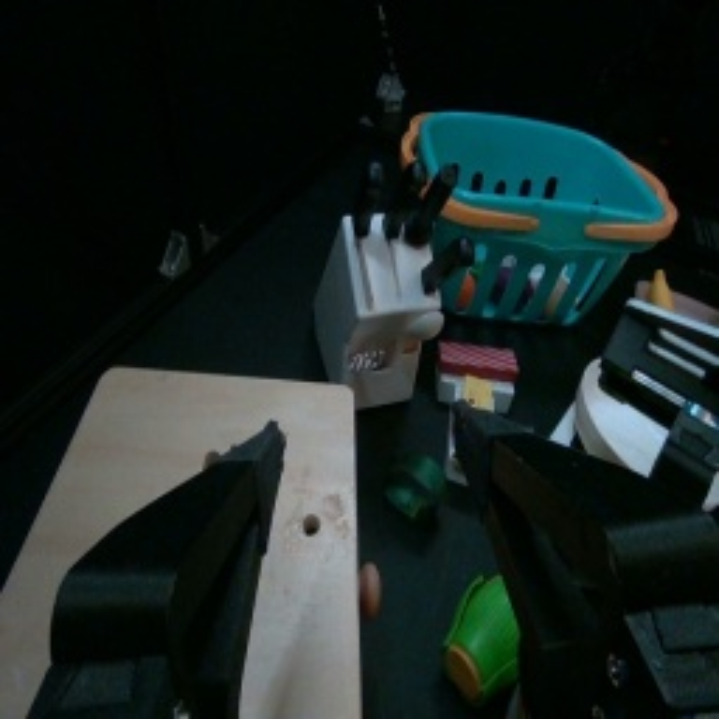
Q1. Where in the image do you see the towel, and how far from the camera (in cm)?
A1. I don't see any towel in this image.

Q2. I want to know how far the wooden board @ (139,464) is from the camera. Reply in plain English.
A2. The depth is 20.7 centimetres.

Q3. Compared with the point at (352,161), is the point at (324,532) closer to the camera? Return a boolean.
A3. True

